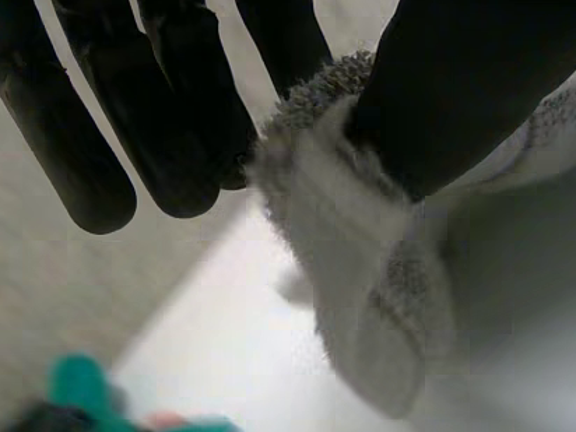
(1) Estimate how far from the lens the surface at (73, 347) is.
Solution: ~58.3 centimeters
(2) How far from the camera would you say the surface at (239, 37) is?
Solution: ~64.5 centimeters
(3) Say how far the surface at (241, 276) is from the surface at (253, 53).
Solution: ~28.1 centimeters
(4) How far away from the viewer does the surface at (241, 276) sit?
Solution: ~52.7 centimeters
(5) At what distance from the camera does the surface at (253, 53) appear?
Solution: ~65.4 centimeters
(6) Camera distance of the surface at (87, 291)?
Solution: ~58.6 centimeters
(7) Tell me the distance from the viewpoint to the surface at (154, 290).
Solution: ~61.8 centimeters
